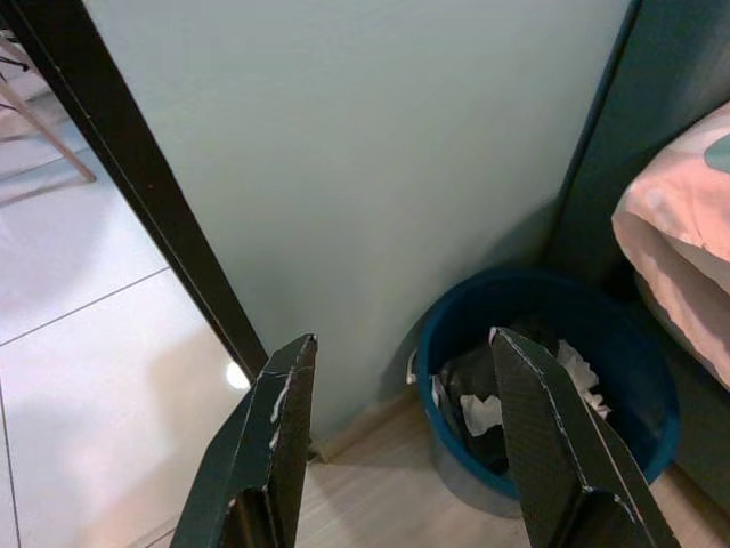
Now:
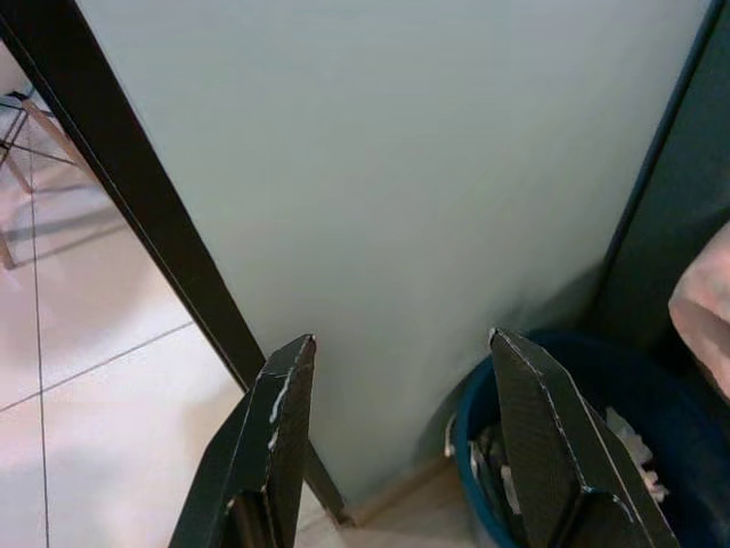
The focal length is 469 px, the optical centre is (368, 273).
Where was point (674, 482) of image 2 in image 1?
[616, 401]
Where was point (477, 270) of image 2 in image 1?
[435, 198]
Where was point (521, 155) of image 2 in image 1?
[476, 76]
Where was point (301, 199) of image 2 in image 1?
[254, 107]
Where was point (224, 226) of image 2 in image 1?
[174, 132]
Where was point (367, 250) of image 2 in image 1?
[324, 169]
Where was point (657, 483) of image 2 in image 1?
[602, 404]
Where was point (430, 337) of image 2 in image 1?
[390, 268]
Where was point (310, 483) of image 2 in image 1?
hidden
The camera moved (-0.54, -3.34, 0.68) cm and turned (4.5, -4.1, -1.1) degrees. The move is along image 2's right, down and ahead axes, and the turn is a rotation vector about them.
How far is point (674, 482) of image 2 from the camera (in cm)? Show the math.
Match in image 1: (616, 401)
Lens distortion: small
With the camera's turn undone = (616, 401) rotated by (-4.5, 4.1, 1.1) degrees = (665, 453)
Shift in y = 453 - 482 = -29 px
Pixels from centre = 453 - 273 = 180 px
Depth = (focal length × move down - pixels from centre × move ahead) / shift = (469 × (-3.34) - 180 × 0.68) / (-29) = (-1566.46 - 122.4) / (-29) = -1688.86 / (-29) = 58.2 cm
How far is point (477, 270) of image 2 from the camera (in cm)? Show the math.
Match in image 1: (435, 198)
Lens distortion: small
With the camera's turn undone = (435, 198) rotated by (-4.5, 4.1, 1.1) degrees = (470, 236)
Shift in y = 236 - 270 = -34 px
Pixels from centre = 236 - 273 = -37 px
Depth = (focal length × move down - pixels from centre × move ahead) / shift = (469 × (-3.34) - (-37) × 0.68) / (-34) = (-1566.46 - (-25.16)) / (-34) = -1541.3 / (-34) = 45.3 cm
